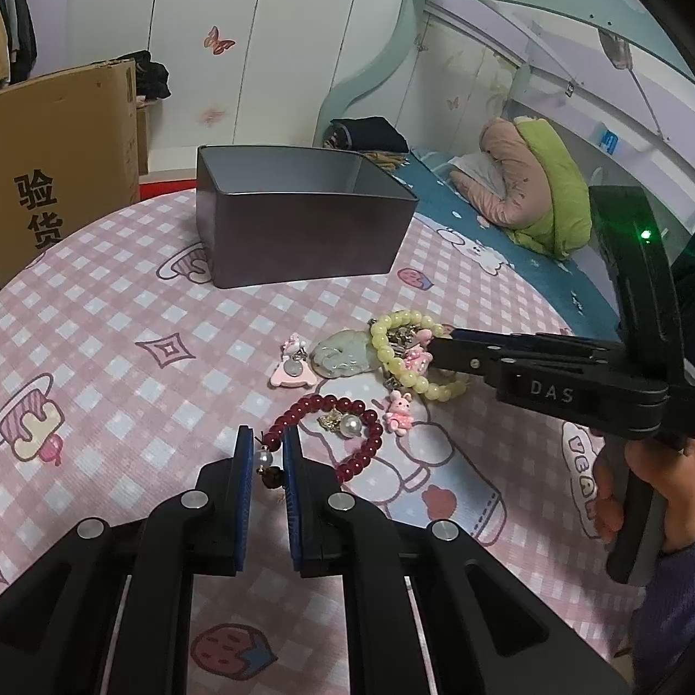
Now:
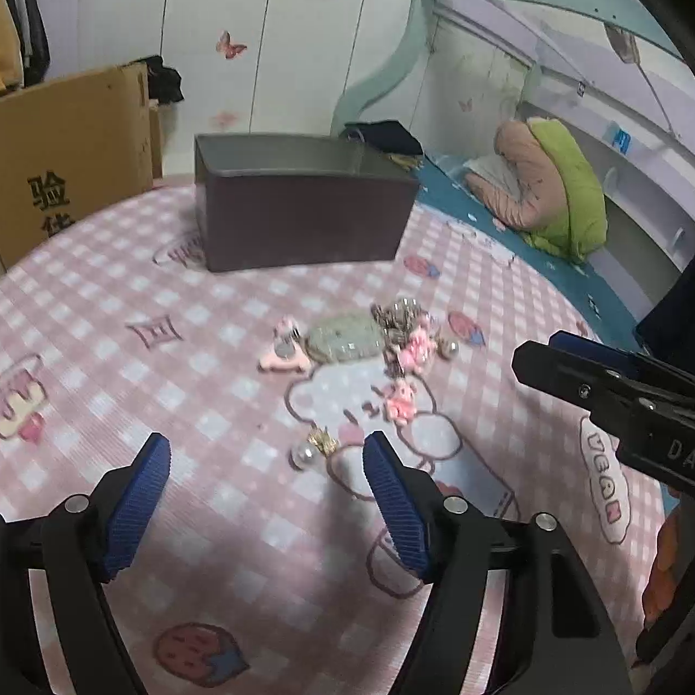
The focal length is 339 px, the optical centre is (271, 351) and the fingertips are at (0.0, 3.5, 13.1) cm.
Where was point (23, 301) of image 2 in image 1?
[27, 317]
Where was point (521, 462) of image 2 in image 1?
[508, 466]
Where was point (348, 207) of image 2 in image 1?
[349, 225]
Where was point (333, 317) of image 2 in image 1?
[334, 333]
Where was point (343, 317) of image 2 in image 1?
[344, 333]
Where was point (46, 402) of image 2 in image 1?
[63, 422]
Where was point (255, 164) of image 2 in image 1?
[259, 181]
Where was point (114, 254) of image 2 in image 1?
[117, 267]
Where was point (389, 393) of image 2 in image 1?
[387, 405]
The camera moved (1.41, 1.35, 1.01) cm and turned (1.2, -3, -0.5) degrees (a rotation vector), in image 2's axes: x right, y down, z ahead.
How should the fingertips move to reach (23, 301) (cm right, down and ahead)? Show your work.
In image 1: (27, 317)
Lens distortion: too large to triangulate
Depth ≈ 18.3 cm
Right of the camera ≈ -16.9 cm
Down from the camera ≈ -3.4 cm
From the fingertips = (right, down, depth) - fingertips = (-16.9, -3.4, 18.3) - (0.0, 3.5, 13.1) = (-16.9, -6.9, 5.2) cm
Is that point where the fingertips would close? no
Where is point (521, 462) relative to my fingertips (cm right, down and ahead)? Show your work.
In image 1: (508, 466)
Lens distortion: too large to triangulate
Depth ≈ 14.2 cm
Right of the camera ≈ 13.9 cm
Down from the camera ≈ 6.2 cm
From the fingertips = (right, down, depth) - fingertips = (13.9, 6.2, 14.2) - (0.0, 3.5, 13.1) = (13.9, 2.7, 1.1) cm
Is that point where the fingertips would close? no
